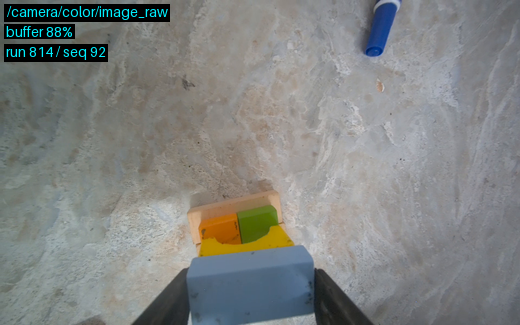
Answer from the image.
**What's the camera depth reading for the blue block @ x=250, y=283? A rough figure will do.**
It's 89 millimetres away.

